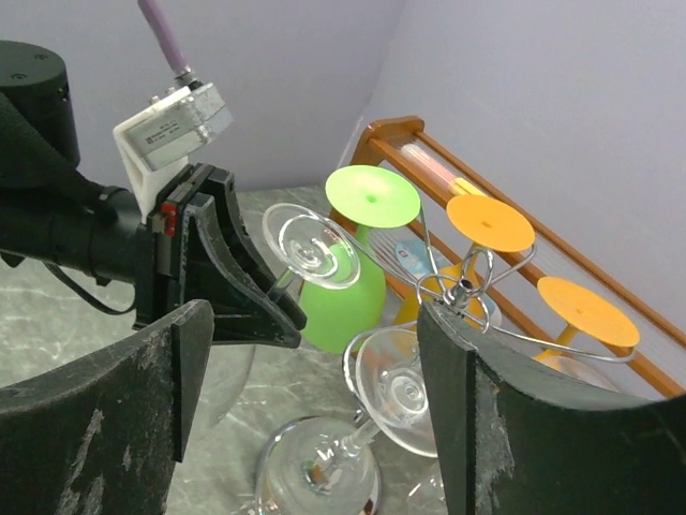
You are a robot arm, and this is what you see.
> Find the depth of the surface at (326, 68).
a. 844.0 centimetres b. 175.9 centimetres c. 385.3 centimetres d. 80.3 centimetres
d
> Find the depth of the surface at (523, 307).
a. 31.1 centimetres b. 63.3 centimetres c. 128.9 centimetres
b
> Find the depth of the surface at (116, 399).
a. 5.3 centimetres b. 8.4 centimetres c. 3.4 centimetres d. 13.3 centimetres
b
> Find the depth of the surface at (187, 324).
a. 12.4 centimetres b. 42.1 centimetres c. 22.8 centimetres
a
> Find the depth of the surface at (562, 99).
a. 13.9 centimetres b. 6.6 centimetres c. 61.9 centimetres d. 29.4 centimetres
c
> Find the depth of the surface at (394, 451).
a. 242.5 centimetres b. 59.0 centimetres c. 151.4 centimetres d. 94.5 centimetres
b
